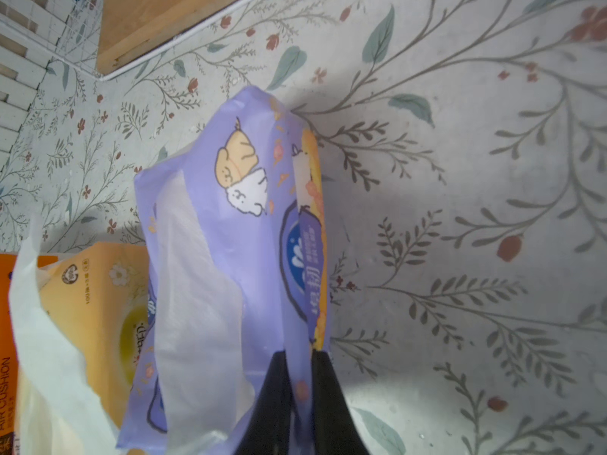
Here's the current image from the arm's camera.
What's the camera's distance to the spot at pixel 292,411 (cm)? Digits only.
7.7

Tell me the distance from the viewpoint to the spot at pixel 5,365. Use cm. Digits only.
17.0

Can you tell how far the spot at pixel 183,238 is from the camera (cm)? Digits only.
12.6

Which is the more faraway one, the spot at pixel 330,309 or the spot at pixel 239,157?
spot at pixel 330,309

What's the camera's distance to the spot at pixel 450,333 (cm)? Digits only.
11.8

